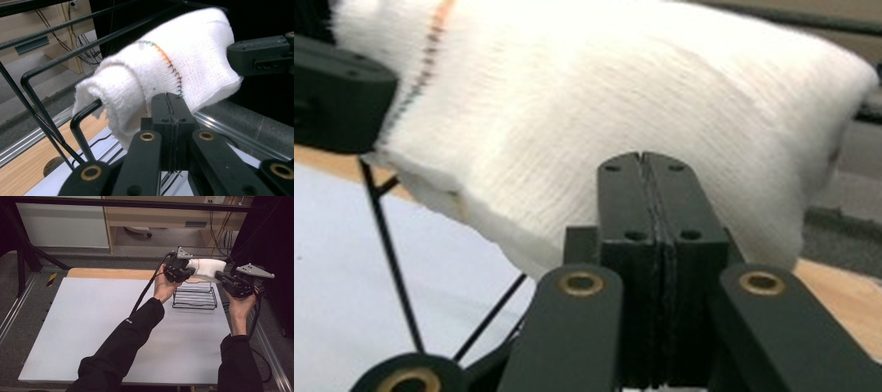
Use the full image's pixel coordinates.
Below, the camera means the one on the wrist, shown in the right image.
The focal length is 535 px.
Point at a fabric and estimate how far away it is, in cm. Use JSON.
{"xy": [616, 99], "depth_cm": 12.5}
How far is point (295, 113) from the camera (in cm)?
13.0
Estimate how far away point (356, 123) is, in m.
0.14
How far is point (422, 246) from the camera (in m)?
0.45
